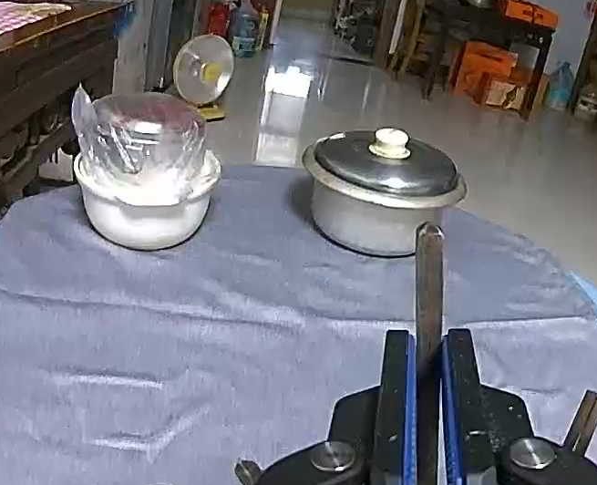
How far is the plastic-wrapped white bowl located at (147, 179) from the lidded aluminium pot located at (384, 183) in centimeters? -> 28.1 cm.
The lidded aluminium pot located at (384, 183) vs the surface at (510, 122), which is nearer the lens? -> The lidded aluminium pot located at (384, 183).
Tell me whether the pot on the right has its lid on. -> Yes, it does
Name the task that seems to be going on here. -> Handling kitchenware with a gripper
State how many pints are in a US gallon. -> There are eight pints in a US gallon.
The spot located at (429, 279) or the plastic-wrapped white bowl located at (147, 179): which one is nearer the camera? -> The spot located at (429, 279).
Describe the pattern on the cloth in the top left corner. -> Pink and white checks
